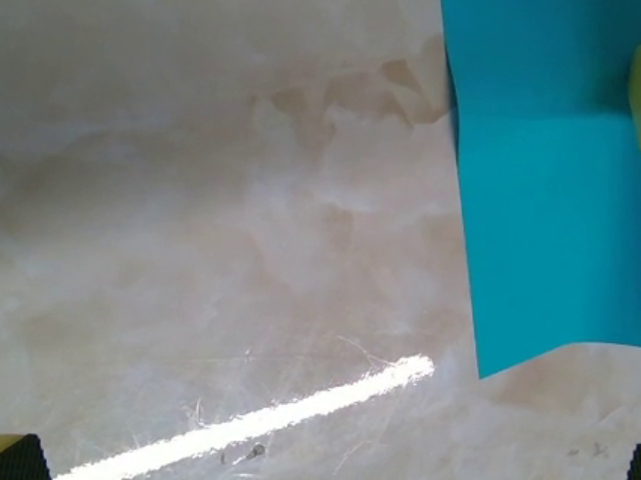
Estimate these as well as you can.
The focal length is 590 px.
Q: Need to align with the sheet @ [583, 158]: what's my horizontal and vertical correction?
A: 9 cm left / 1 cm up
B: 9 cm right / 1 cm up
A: B
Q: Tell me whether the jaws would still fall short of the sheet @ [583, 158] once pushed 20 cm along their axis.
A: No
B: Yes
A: A
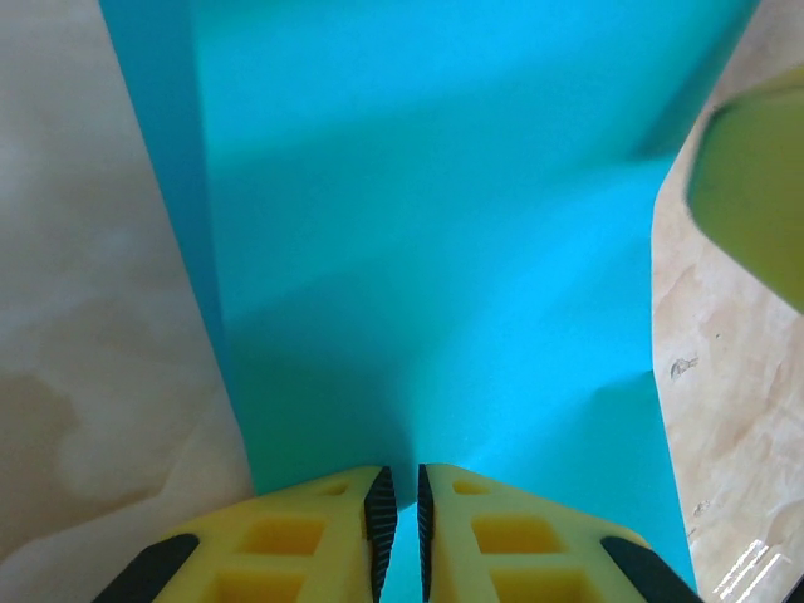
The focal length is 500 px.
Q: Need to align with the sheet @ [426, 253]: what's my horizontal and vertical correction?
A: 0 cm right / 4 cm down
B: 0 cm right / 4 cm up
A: B
